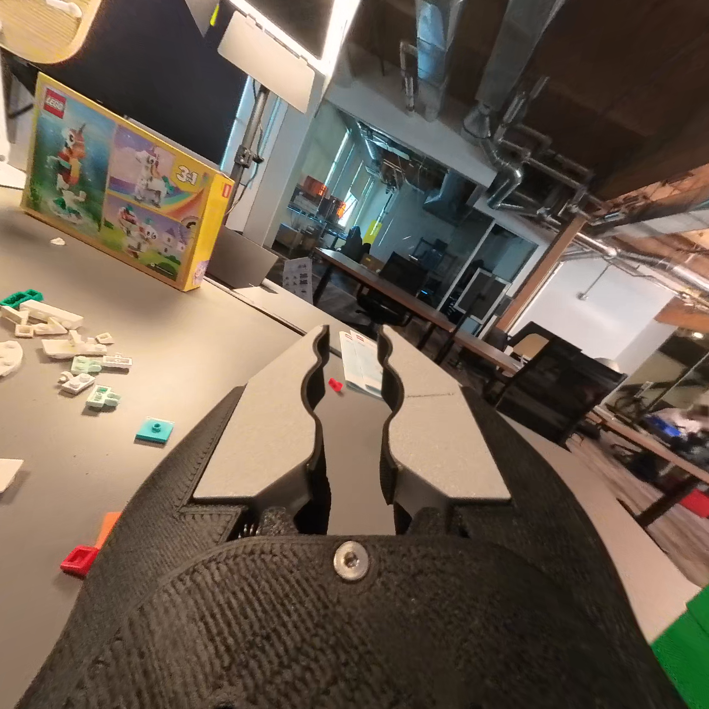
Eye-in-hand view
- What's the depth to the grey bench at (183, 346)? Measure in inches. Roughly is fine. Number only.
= 11
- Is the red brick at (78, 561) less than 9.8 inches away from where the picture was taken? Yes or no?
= yes
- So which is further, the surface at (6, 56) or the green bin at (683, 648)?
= surface at (6, 56)
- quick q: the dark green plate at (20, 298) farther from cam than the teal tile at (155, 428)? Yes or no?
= yes
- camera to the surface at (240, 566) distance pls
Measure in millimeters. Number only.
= 49
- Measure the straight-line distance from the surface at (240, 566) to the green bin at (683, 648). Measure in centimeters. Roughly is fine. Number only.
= 32
